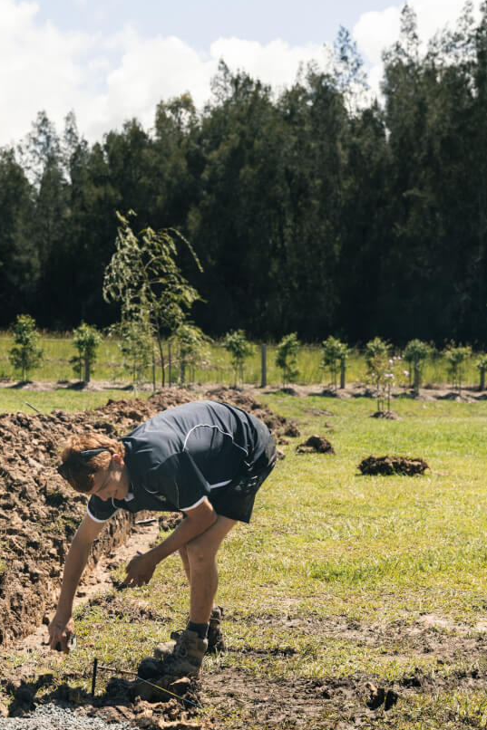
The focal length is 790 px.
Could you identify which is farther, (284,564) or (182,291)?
(182,291)

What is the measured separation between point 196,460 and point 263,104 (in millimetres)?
42017

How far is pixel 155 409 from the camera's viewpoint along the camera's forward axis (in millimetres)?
11564

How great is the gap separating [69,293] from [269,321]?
12616mm

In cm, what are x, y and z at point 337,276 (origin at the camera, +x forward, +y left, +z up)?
(4143, -493, 462)

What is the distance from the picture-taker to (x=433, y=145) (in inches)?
1498

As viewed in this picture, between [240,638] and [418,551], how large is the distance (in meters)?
2.45

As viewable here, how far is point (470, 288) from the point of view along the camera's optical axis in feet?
125

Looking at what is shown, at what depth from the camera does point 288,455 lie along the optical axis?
36.9ft

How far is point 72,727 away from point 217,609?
1.43 meters

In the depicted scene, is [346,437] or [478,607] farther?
[346,437]

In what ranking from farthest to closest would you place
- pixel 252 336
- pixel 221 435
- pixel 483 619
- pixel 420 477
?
1. pixel 252 336
2. pixel 420 477
3. pixel 483 619
4. pixel 221 435

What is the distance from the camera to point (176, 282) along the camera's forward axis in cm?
1651

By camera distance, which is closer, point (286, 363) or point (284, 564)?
point (284, 564)

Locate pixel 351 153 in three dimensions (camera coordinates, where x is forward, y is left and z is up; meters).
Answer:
(41.71, -5.66, 11.11)

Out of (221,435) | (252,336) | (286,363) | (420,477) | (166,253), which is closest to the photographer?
(221,435)

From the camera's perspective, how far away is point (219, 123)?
147 ft

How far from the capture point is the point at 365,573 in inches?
238

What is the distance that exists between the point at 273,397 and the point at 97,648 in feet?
47.4

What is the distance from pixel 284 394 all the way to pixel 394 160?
2413cm

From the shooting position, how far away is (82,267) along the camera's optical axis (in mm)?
45388

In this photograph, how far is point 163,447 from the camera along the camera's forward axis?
12.3 feet

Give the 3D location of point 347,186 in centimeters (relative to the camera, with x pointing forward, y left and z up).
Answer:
(4109, -539, 927)
